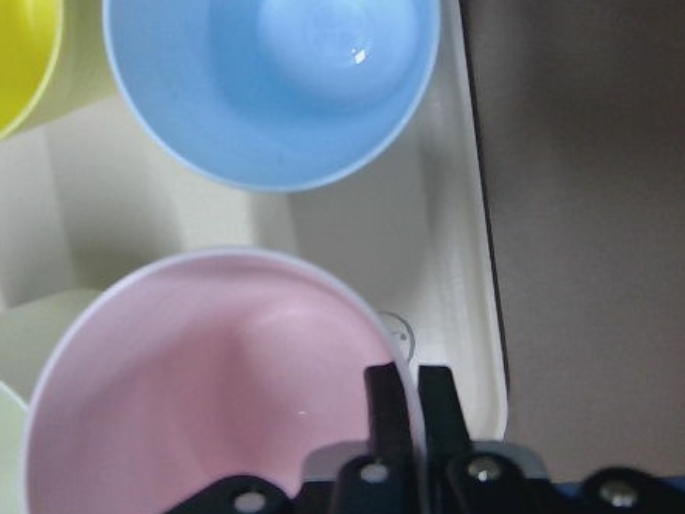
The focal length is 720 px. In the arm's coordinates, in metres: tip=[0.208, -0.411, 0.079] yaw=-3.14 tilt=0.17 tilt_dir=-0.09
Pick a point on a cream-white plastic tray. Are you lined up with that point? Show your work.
Cream-white plastic tray: at (471, 242)
Spot straight below the gripper: (433, 296)
Gap right in the image ~ 0.013 m
Gap up in the image ~ 0.019 m
Image right, in the arm's axes = (cos(yaw), sin(yaw)) = (cos(-3.14), sin(-3.14)) = (-1.000, -0.002)
Image up, in the arm's axes = (-sin(yaw), cos(yaw)) = (0.002, -1.000)
Move = gap right * image right + gap up * image up = 0.013 * (-1.000, -0.002) + 0.019 * (0.002, -1.000) = (-0.013, -0.019) m
New position = tip + move = (0.208, -0.411) + (-0.013, -0.019) = (0.195, -0.430) m
Distance to move = sqrt((-0.013)**2 + (-0.019)**2) = 0.023 m
Lined up (within 0.02 m)? 0.023 >= 0.02, so no
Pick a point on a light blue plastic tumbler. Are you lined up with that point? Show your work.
Light blue plastic tumbler: at (273, 13)
Spot straight below the gripper: (433, 296)
Gap right in the image ~ -0.051 m
Gap up in the image ~ 0.096 m
Image right, in the arm's axes = (cos(yaw), sin(yaw)) = (cos(-3.14), sin(-3.14)) = (-1.000, -0.002)
Image up, in the arm's axes = (-sin(yaw), cos(yaw)) = (0.002, -1.000)
Move = gap right * image right + gap up * image up = -0.051 * (-1.000, -0.002) + 0.096 * (0.002, -1.000) = (0.051, -0.096) m
New position = tip + move = (0.208, -0.411) + (0.051, -0.096) = (0.259, -0.507) m
Distance to move = sqrt(0.051**2 + (-0.096)**2) = 0.109 m
Lined up (within 0.02 m)? 0.109 >= 0.02, so no
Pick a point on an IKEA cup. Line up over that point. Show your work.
IKEA cup: at (211, 414)
Spot straight below the gripper: (433, 296)
Gap right in the image ~ -0.061 m
Gap up in the image ~ -0.021 m
Image right, in the arm's axes = (cos(yaw), sin(yaw)) = (cos(-3.14), sin(-3.14)) = (-1.000, -0.002)
Image up, in the arm's axes = (-sin(yaw), cos(yaw)) = (0.002, -1.000)
Move = gap right * image right + gap up * image up = -0.061 * (-1.000, -0.002) + (-0.021) * (0.002, -1.000) = (0.061, 0.021) m
New position = tip + move = (0.208, -0.411) + (0.061, 0.021) = (0.269, -0.390) m
Distance to move = sqrt(0.061**2 + 0.021**2) = 0.065 m
Lined up before moving (within 0.02 m)? 0.065 >= 0.02, so no
